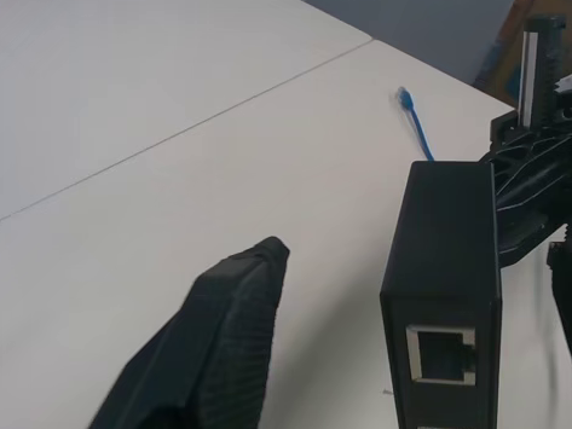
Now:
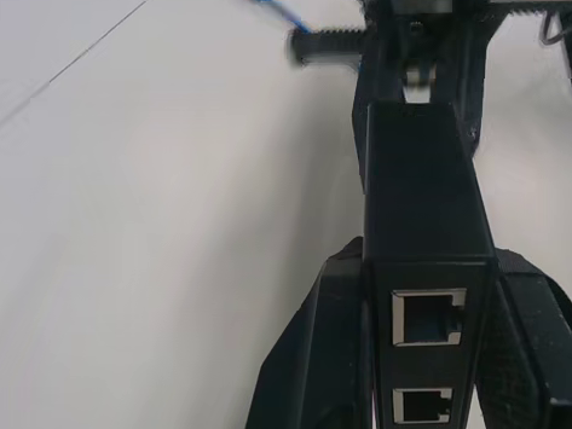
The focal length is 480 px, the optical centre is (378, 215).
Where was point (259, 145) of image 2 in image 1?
[330, 229]
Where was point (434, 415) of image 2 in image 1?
on the gripper
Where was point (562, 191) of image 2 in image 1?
out of view
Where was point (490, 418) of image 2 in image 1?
on the gripper
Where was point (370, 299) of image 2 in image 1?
on the gripper
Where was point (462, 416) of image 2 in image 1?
on the gripper
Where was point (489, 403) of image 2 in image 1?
on the gripper
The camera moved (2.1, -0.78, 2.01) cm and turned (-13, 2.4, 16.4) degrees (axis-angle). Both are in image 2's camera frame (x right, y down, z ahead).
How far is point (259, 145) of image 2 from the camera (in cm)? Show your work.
In image 1: (330, 229)
Lens distortion: small
Corrected for the turn = (330, 229) rotated by (13, -2.4, -16.4) degrees = (299, 136)
Disparity in x = 299 − 259 = 40 px
Pixels from centre = 299 − 378 = -79 px
Depth = (focal length × move right − pixels from centre × move ahead) ÷ disparity = (480 × 2.1 − (-79) × 2.01) ÷ 40 = (1008 − (-158.79)) ÷ 40 = 1166.79 ÷ 40 = 29.2 cm
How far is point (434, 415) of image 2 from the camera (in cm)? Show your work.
In image 1: it moves with the camera, so can't triangulate
Depth ≈ 8.9 cm
